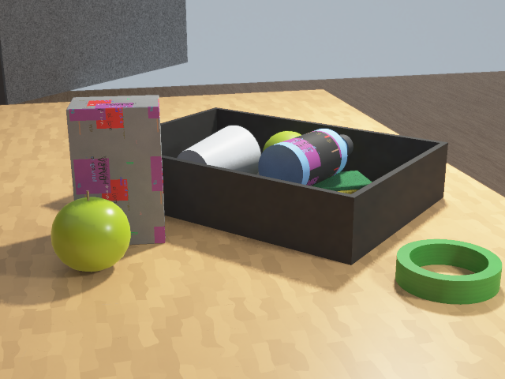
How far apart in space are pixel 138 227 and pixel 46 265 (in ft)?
0.353

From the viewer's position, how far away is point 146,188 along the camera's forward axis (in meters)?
0.794

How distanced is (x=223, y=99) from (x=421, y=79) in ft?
13.897

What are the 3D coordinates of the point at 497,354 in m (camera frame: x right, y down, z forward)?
(0.201, 0.135, 0.595)

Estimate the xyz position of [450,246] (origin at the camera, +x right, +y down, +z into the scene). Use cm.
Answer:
(20.5, 5.9, 75.1)

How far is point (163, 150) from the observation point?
1.049m

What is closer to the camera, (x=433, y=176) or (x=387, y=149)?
(x=433, y=176)

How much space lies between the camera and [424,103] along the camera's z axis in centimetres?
469.5

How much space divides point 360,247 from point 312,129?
312 mm

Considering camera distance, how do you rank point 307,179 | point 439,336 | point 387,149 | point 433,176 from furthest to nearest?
point 387,149 > point 433,176 > point 307,179 > point 439,336

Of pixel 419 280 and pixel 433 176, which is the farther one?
pixel 433 176

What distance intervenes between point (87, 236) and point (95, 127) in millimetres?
126

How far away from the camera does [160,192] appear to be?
2.615ft

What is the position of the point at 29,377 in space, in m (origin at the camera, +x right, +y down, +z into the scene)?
(-0.174, 0.146, 0.566)

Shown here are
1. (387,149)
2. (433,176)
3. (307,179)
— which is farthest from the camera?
(387,149)

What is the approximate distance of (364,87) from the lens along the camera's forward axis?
206.41 inches

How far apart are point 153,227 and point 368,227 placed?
0.779 feet

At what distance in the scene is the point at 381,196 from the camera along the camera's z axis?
0.791 metres

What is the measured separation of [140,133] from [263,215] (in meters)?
0.164

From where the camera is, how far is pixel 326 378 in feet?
1.845

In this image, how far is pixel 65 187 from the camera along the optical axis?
1007 mm

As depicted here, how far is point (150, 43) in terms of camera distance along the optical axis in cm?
587.8
